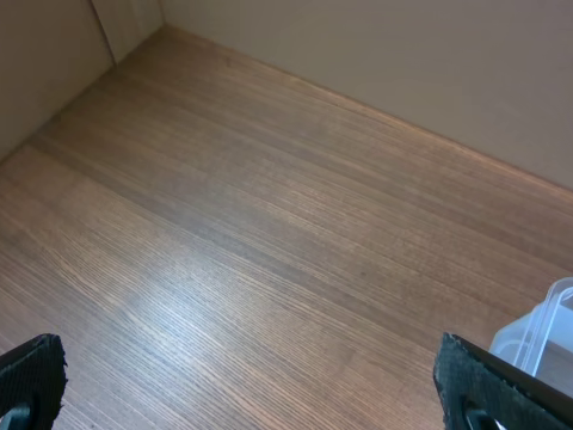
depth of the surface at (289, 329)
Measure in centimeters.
36.5 cm

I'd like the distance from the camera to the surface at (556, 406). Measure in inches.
2.6 in

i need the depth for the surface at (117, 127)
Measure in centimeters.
48.7 cm

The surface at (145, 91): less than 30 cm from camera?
Nope

